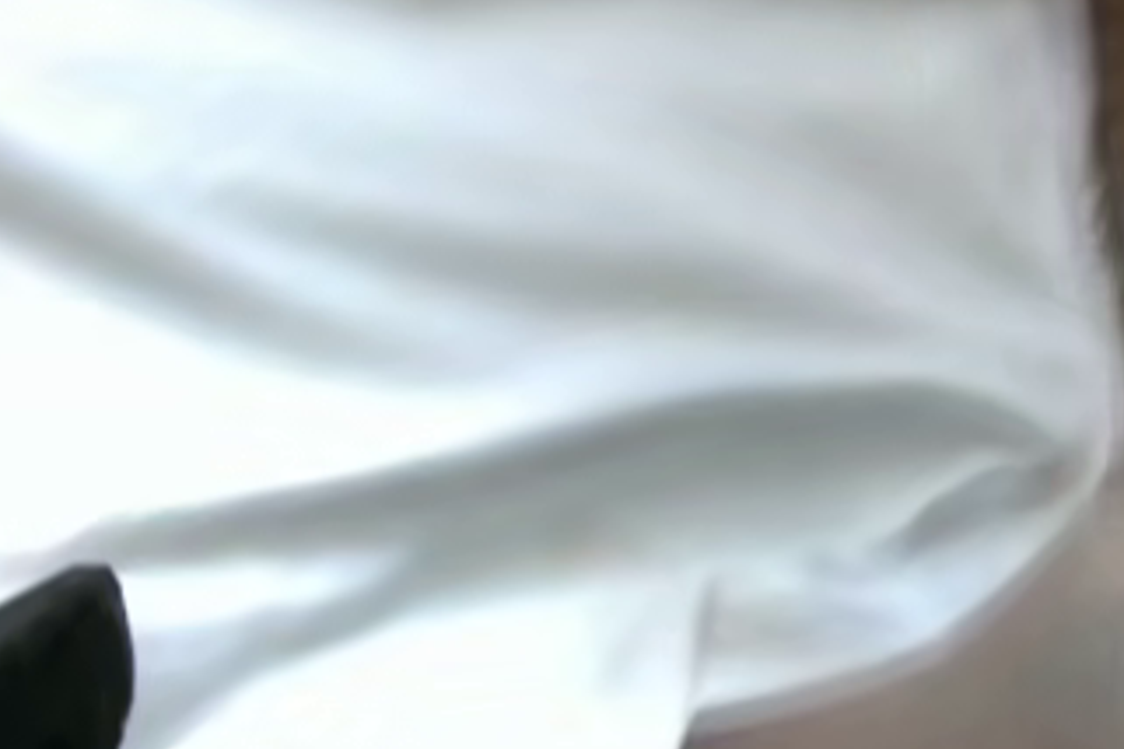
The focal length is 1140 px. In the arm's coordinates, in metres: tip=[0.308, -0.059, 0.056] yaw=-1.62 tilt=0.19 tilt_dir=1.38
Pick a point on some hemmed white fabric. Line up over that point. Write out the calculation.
Hemmed white fabric: pixel (313, 131)
Spot straight below the gripper: (747, 303)
Error right in the picture ≈ -0.063 m
Error up in the picture ≈ 0.021 m
Picture right, in the arm's axes = (cos(yaw), sin(yaw)) = (cos(-1.62), sin(-1.62)) = (-0.049, -0.999)
Picture up, in the arm's axes = (-sin(yaw), cos(yaw)) = (0.999, -0.049)
Move = error right · picture right + error up · picture up = -0.063 · (-0.049, -0.999) + 0.021 · (0.999, -0.049) = (0.024, 0.062) m
Goal = tip + move = (0.308, -0.059) + (0.024, 0.062) = (0.332, 0.003) m
Distance to move = √(0.024² + 0.062²) = 0.066 m
Already lined up (within 0.02 m)? 0.066 ≥ 0.02, so no
